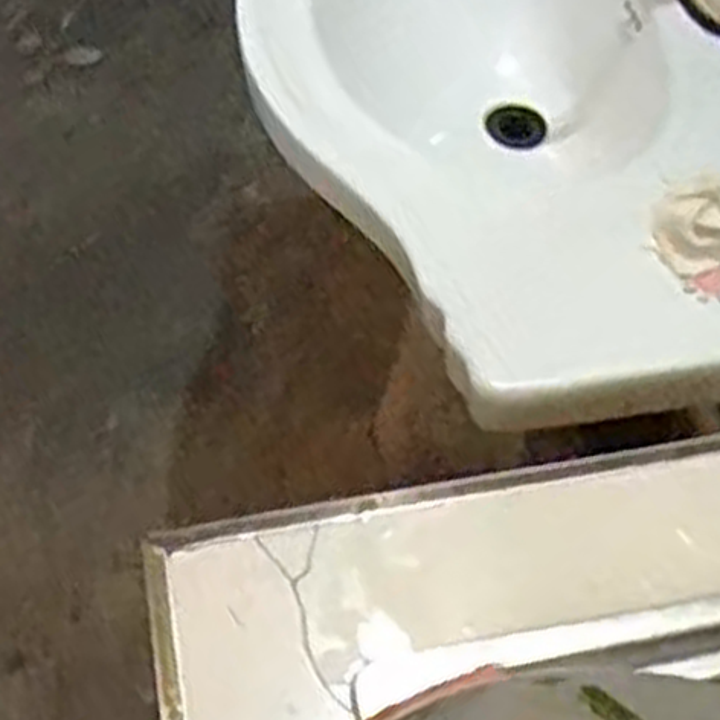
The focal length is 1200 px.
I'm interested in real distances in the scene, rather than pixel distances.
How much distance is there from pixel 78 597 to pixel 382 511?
851 millimetres

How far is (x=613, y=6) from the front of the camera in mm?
1113

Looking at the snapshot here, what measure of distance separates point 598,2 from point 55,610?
0.92m

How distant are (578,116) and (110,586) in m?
0.78

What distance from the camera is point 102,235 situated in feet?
6.12

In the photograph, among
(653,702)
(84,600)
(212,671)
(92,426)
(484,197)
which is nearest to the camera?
(653,702)

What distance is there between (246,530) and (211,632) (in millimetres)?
62

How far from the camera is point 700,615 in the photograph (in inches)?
26.06

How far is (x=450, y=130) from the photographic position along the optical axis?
1.09 m

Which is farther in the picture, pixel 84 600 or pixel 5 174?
pixel 5 174

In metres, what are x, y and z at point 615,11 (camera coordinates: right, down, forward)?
(0.241, -0.329, 1.109)

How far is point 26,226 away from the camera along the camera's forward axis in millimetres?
1860

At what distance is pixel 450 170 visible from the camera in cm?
107.1

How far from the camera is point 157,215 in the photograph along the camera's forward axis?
188.1cm

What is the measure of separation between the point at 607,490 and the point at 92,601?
35.38 inches

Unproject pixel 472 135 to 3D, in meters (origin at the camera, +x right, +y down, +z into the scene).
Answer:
(0.104, -0.209, 1.100)

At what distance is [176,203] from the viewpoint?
189.1cm

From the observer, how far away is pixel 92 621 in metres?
1.44

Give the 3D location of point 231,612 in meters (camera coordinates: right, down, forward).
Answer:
(-0.069, 0.135, 0.659)

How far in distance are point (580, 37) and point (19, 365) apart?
1.01 meters

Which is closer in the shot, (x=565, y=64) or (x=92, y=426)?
(x=565, y=64)

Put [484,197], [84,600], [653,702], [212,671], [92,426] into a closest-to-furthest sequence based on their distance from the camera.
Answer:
[653,702], [212,671], [484,197], [84,600], [92,426]

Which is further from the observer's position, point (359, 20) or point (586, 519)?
point (359, 20)
